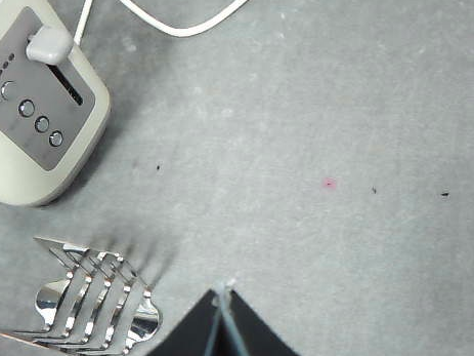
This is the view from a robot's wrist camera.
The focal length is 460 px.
Operator: How much should the hand move in the plane perpendicular to the gripper's axis to point right at the button near x=27, y=109?
Robot: Slide 15.4cm to the left and 1.5cm up.
Operator: In the wrist cam view, is the rack near x=89, y=304 up or down from where the gripper points, and by how much?
Robot: You need 14.3cm down.
Operator: Align with the rack near x=89, y=304: left or right?
Robot: I'm going with left.
Operator: By how much should the gripper move forward to bring its tips level with the button near x=27, y=109?
Robot: That'd be 24.3cm.
